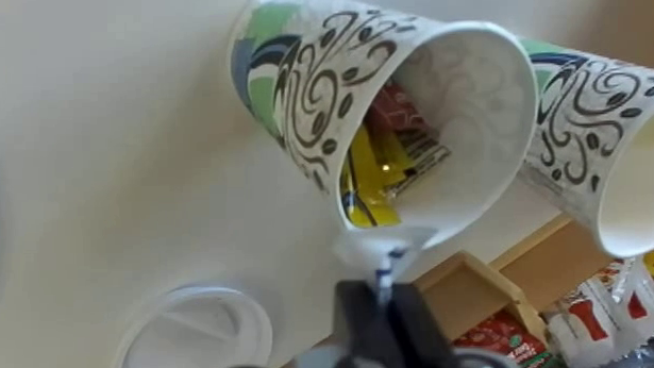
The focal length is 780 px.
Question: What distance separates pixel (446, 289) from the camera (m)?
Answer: Approximately 0.491 m.

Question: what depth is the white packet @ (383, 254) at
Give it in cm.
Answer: Approximately 16.3 cm.

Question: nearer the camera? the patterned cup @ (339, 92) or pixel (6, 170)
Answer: The patterned cup @ (339, 92).

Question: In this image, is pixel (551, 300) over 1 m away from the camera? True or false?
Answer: False.

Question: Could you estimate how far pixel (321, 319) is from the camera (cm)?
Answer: Approximately 46.8 cm.

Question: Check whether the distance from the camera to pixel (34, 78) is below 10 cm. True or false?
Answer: False.

